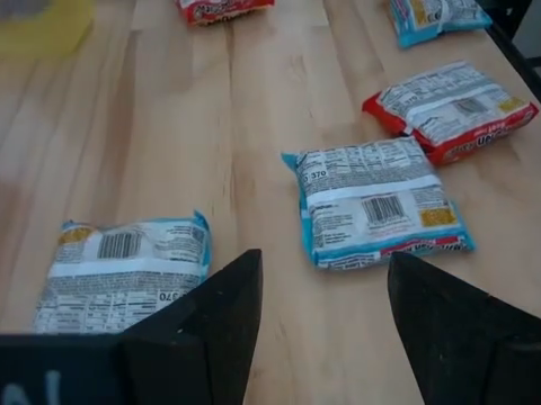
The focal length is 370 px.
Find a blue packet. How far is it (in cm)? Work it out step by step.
Pixel: (424, 17)
Opposite edges: (393, 24), (490, 24)
Apparent span = 490 - 393 = 97 px
Real span ≈ 12.7 cm
Depth = focal length · real span / apparent span = 370 · 12.7 / 97 = 48.4 cm
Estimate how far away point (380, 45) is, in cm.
47.4
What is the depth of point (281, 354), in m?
0.271
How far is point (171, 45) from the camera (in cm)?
49.6
